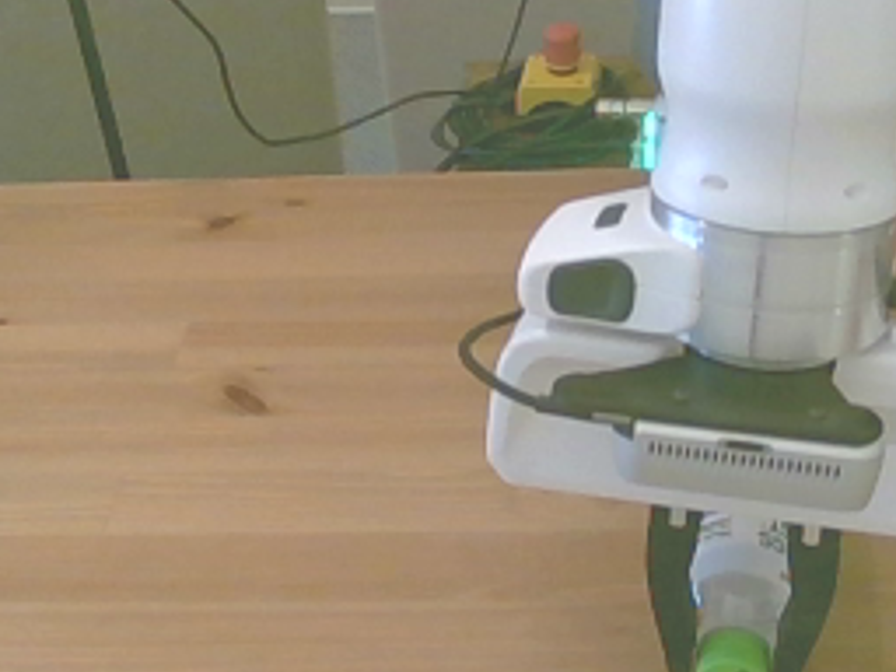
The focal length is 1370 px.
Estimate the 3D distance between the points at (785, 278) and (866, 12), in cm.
8.9
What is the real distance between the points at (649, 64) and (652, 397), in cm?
12.2
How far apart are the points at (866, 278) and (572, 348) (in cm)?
10.8
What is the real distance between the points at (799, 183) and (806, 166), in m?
0.006
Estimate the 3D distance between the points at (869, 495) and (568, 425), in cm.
11.3
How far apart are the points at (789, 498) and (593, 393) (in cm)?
8.2
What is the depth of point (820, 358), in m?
0.463
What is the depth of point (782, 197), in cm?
44.0
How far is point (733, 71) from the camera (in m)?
0.428
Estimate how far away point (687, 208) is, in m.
0.457
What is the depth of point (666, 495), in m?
0.523
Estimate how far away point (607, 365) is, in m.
0.507
